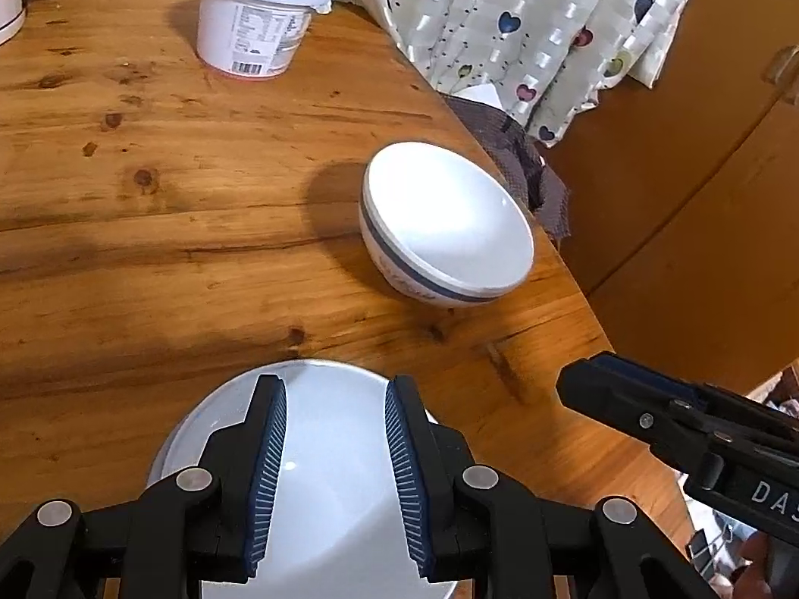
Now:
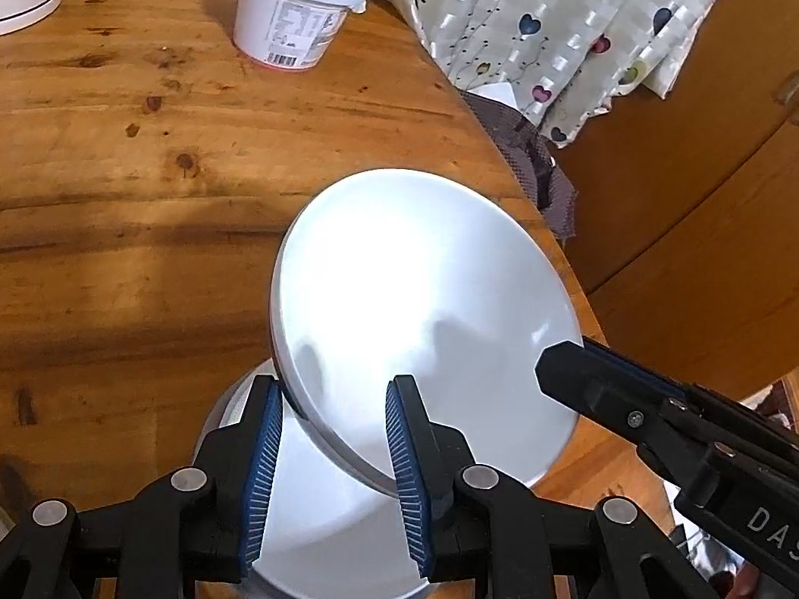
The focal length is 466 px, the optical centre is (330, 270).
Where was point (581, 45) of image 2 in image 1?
[563, 39]
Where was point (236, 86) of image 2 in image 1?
[199, 98]
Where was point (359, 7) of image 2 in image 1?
[324, 8]
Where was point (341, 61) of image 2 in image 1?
[311, 67]
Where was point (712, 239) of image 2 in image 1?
[711, 227]
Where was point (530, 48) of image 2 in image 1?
[511, 47]
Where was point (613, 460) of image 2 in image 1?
[626, 468]
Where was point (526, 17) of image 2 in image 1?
[505, 15]
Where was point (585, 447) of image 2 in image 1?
[595, 457]
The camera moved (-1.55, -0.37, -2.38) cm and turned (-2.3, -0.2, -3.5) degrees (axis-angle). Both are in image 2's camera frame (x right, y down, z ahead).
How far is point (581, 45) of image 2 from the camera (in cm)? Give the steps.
Same point in image 1: (563, 39)
Lens distortion: too large to triangulate
Estimated depth ≈ 74.7 cm
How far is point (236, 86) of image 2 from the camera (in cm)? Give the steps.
Same point in image 1: (199, 98)
Lens distortion: too large to triangulate
Estimated depth ≈ 36.1 cm
